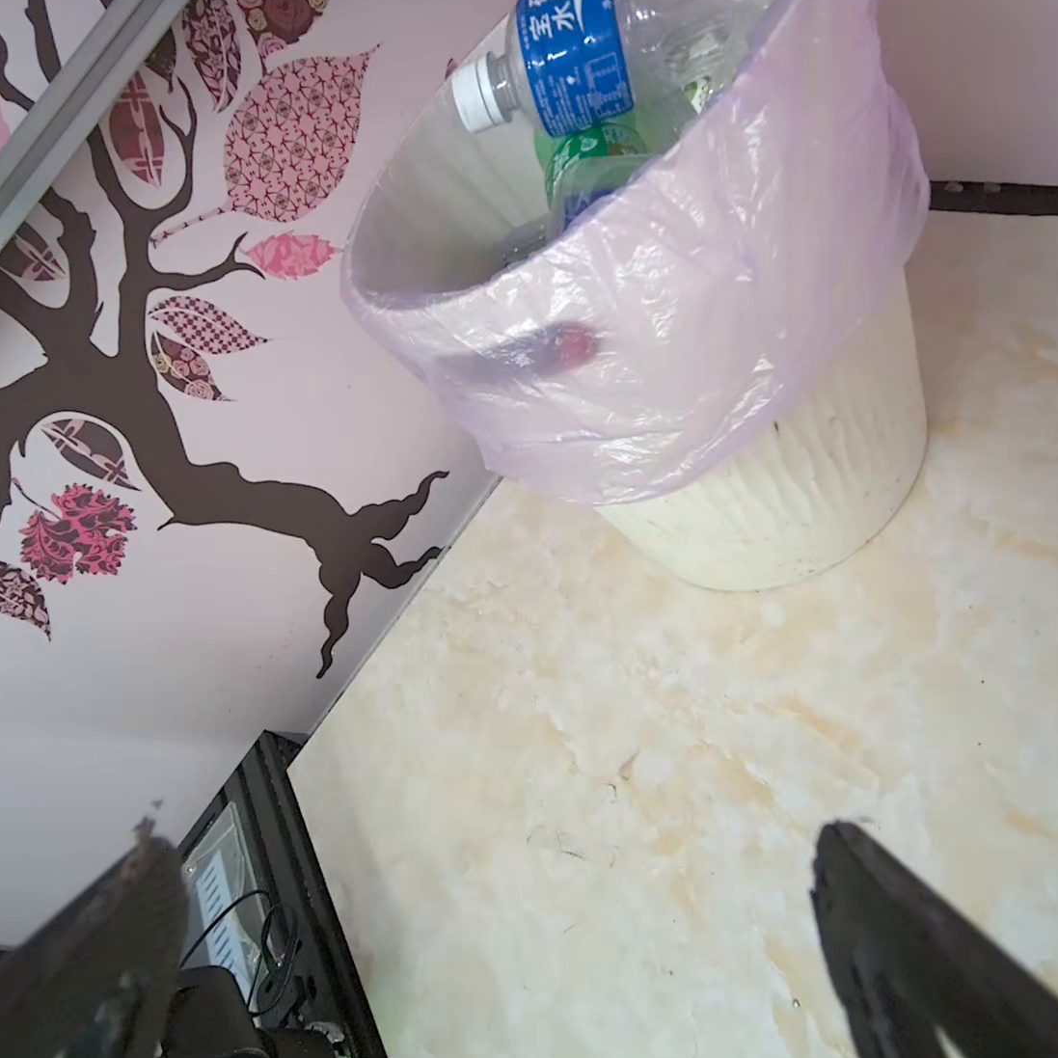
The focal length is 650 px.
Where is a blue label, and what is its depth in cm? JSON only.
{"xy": [565, 42], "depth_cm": 33.6}
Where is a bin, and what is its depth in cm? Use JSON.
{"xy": [800, 503], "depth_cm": 35.8}
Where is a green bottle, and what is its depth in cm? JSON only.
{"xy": [582, 149], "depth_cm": 36.5}
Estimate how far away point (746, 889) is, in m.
0.36
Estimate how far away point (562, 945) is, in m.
0.40
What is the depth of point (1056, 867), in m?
0.29
